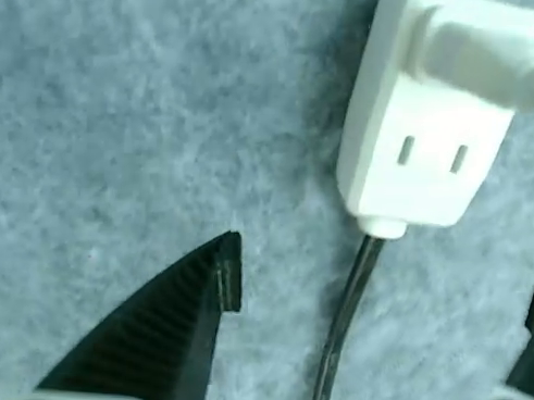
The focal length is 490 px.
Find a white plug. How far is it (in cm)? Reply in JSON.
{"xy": [455, 60], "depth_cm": 8.6}
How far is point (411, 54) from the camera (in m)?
0.094
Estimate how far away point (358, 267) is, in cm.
13.1
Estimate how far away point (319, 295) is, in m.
0.139
